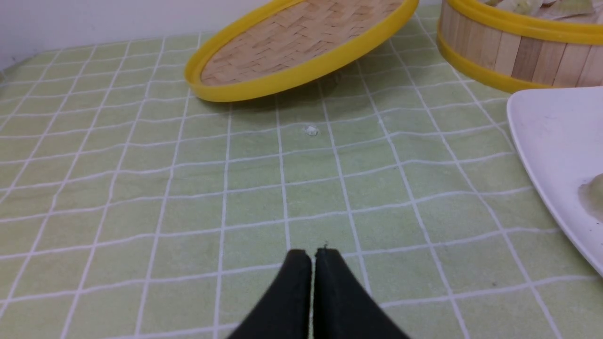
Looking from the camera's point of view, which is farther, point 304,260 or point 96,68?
point 96,68

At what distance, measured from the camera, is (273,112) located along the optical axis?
42.7cm

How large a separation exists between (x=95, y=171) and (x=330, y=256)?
0.34m

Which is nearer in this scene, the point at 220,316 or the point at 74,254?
the point at 220,316

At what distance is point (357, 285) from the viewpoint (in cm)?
9.4

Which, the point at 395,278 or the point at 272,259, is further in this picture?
the point at 272,259

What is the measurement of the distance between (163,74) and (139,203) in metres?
0.23

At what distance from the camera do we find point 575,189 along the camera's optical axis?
30.3 cm

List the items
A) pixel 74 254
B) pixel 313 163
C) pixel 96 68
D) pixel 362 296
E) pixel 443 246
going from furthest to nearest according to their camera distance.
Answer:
pixel 96 68, pixel 313 163, pixel 74 254, pixel 443 246, pixel 362 296

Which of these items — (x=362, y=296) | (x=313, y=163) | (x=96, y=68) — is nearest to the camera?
(x=362, y=296)

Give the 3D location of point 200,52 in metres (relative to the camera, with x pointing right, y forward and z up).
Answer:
(-0.123, 0.511, 0.147)

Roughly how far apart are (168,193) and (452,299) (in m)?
0.23

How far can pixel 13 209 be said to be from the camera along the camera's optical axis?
13.97 inches

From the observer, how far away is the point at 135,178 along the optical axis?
1.210 feet

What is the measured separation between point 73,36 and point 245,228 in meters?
0.46

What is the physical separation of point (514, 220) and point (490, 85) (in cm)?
18.1

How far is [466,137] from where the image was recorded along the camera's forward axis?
0.37 meters

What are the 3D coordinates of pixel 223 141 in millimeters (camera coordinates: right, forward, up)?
(-75, 397, 31)

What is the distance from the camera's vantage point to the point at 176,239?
31.2 centimetres

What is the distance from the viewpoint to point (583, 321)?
23.9 cm

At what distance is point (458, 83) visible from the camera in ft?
1.42

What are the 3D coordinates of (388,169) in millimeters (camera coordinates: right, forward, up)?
(69, 345, 4)

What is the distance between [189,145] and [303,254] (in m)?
0.31
